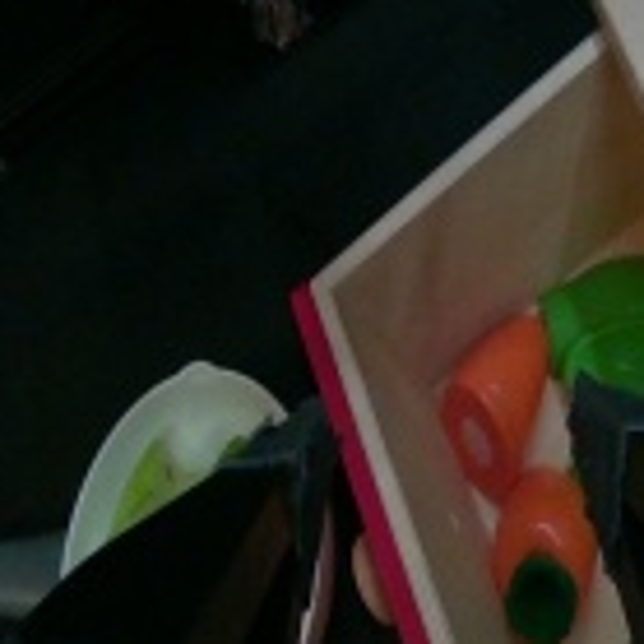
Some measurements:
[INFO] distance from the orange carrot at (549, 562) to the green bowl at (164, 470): 15.9 centimetres
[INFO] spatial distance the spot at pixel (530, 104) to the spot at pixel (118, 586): 15.3 centimetres
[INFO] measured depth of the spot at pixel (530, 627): 20.6 centimetres
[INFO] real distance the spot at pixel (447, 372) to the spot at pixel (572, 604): 8.5 centimetres
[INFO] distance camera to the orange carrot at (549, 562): 20.7 centimetres
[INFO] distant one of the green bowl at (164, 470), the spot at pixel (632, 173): the green bowl at (164, 470)
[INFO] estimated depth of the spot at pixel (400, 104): 33.4 centimetres
